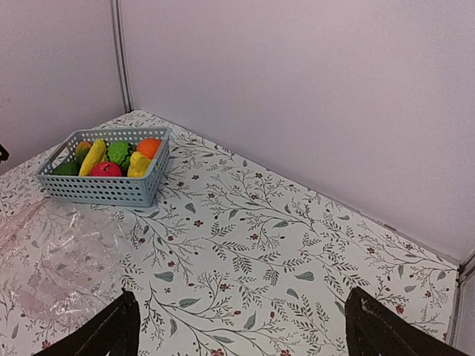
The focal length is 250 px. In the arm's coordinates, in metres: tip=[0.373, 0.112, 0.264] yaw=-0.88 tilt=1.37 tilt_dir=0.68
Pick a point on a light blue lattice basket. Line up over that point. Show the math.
Light blue lattice basket: pixel (111, 190)
Where the gripper would land: below the image
Gap right in the image ≈ -0.246 m
Gap up in the image ≈ 0.312 m
Image right, in the arm's axes = (cos(yaw), sin(yaw)) = (cos(-0.88), sin(-0.88)) = (0.637, -0.771)
Image up, in the arm's axes = (-sin(yaw), cos(yaw)) = (0.771, 0.637)
Move = gap right · image right + gap up · image up = -0.246 · (0.637, -0.771) + 0.312 · (0.771, 0.637) = (0.084, 0.388) m
New position = tip + move = (0.373, 0.112) + (0.084, 0.388) = (0.457, 0.500) m
Length of the move = √(0.084² + 0.388²) = 0.397 m
Already lined up (within 0.02 m)? 0.397 ≥ 0.02, so no
